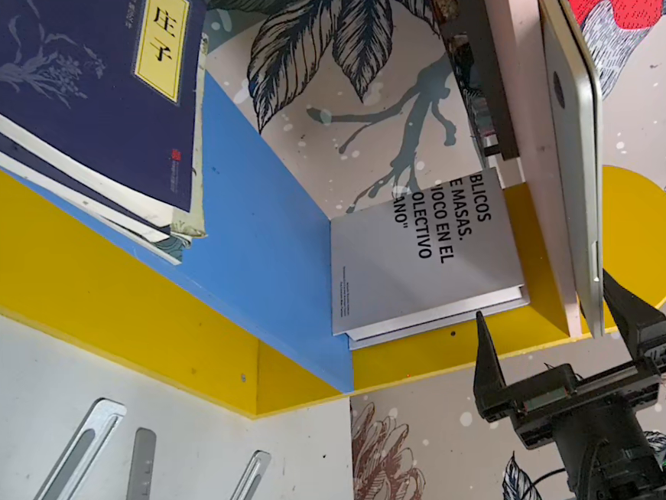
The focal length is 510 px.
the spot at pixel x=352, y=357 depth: 62.5 centimeters
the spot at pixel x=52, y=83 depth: 28.8 centimeters
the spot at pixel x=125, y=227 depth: 33.4 centimeters
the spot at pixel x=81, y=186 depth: 30.2 centimeters
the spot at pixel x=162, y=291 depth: 56.7 centimeters
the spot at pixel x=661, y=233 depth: 51.4 centimeters
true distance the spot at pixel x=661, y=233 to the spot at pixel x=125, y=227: 51.2 centimeters
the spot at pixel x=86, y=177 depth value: 29.8 centimeters
